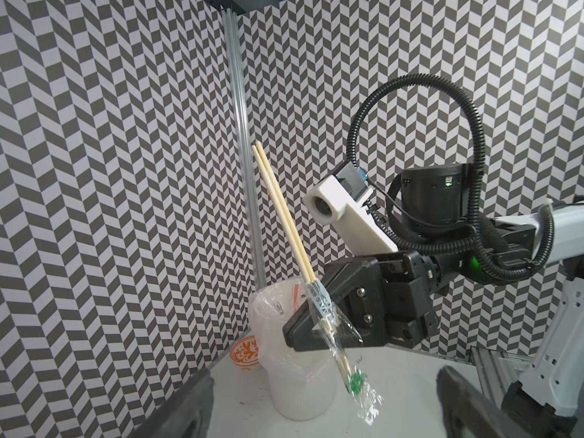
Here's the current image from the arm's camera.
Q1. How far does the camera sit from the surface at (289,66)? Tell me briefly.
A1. From the lens, the surface at (289,66) is about 717mm away.

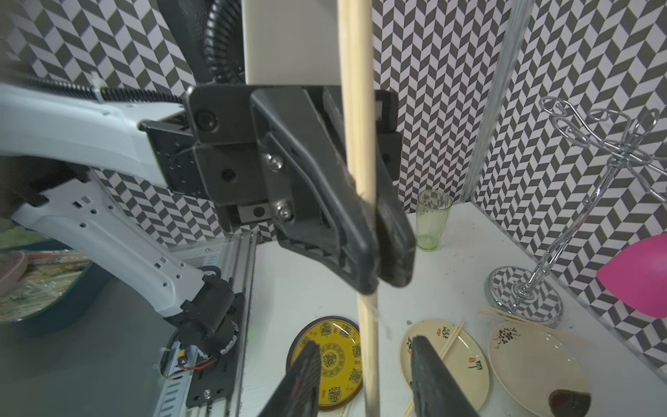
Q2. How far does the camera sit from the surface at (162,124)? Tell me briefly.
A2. From the lens, the surface at (162,124) is about 163mm away.

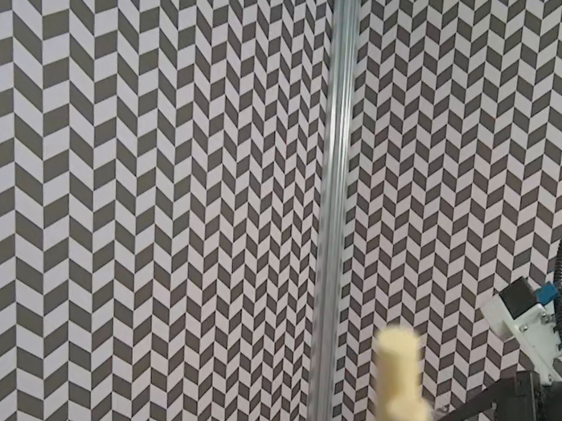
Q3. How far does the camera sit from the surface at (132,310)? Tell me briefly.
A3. From the lens, the surface at (132,310) is about 621mm away.

